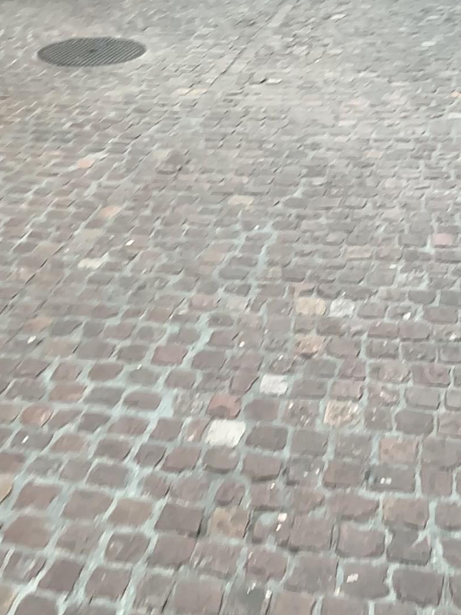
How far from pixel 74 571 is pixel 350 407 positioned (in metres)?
0.84

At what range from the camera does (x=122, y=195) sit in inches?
149

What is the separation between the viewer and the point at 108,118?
467 cm

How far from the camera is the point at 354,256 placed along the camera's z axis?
3.20 m

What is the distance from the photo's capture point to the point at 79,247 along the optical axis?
3387mm

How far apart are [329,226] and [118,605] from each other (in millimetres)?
1860

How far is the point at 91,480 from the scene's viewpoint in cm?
227

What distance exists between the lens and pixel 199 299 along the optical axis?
301cm

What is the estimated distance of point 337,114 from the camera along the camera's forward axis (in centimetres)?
456

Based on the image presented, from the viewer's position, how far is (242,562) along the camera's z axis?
201cm

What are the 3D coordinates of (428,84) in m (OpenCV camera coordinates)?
(1.06, -1.20, 4.88)

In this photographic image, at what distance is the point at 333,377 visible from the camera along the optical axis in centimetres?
259

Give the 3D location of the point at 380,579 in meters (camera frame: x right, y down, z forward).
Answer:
(0.31, 0.55, 1.94)

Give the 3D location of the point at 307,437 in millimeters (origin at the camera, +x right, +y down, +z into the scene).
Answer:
(194, 326, 2368)
